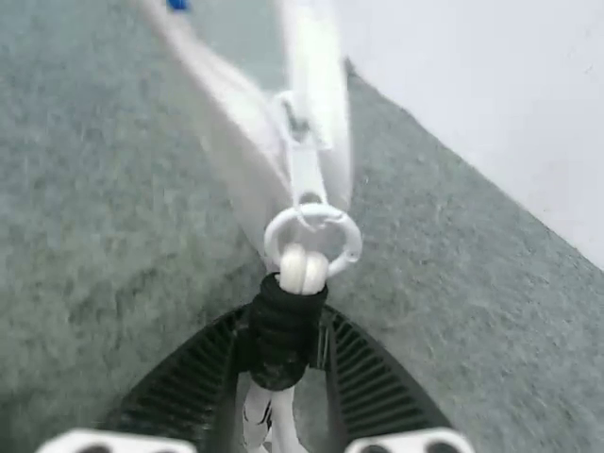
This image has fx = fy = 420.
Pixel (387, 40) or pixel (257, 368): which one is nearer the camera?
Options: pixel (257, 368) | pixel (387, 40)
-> pixel (257, 368)
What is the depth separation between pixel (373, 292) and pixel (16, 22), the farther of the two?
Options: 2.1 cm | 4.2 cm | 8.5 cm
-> 8.5 cm
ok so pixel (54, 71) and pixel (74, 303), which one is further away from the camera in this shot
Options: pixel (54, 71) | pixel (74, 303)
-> pixel (54, 71)
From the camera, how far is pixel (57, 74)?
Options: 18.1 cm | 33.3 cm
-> 33.3 cm
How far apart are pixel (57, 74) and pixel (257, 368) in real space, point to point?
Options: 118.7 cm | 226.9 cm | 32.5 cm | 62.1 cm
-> 32.5 cm
